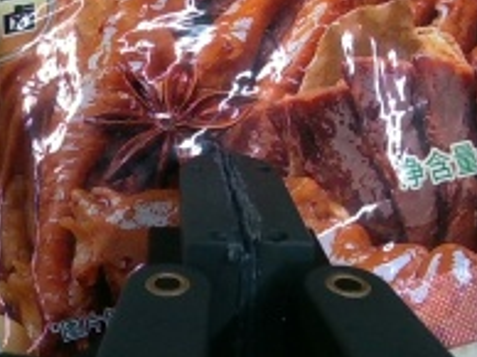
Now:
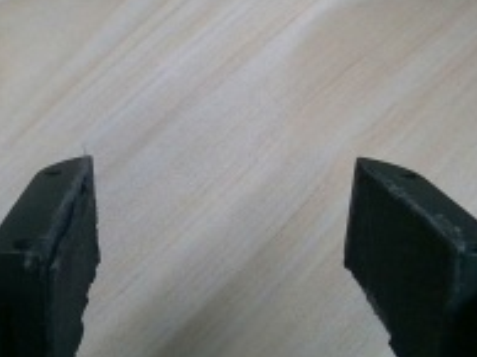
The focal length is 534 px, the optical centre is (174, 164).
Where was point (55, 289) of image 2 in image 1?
on the gripper
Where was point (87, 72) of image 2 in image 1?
out of view
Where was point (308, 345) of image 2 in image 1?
out of view
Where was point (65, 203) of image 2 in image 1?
on the gripper
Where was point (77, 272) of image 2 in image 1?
on the gripper
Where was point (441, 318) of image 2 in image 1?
on the gripper
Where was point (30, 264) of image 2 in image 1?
on the gripper
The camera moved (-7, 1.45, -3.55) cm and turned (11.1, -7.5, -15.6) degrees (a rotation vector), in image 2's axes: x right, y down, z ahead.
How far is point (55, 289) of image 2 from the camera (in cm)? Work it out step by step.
Same point in image 1: it moves with the camera, so can't triangulate
Estimated depth ~ 7.2 cm
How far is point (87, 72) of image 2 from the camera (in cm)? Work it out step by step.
Same point in image 1: out of view, so can't triangulate
Estimated depth ~ 16.9 cm
